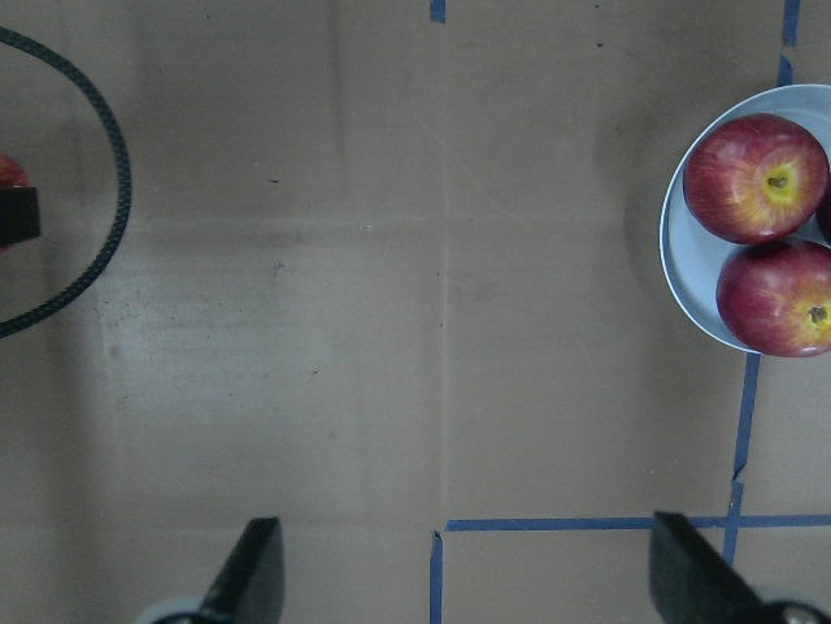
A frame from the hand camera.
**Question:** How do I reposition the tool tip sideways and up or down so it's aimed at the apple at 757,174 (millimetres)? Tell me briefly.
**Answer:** Roughly 185 millimetres to the right and 119 millimetres up.

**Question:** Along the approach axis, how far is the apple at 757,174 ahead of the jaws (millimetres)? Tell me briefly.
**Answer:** 208 millimetres ahead.

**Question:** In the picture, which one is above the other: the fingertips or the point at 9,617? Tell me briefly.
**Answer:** In the picture, the fingertips are above the point at 9,617.

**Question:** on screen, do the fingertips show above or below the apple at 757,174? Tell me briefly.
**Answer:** In the photo, the fingertips are below the apple at 757,174.

